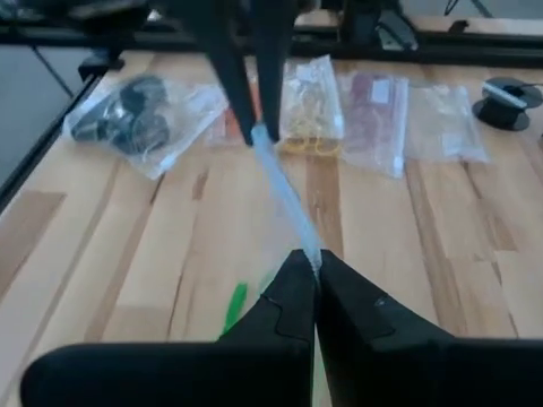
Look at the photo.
left-right and up-down from the gripper axis to the black spool seen at <503, 93>: 10.2 inches to the right; 1.0 inches up
forward reach from the gripper tips to the black spool seen at <503, 93>: 14.2 inches
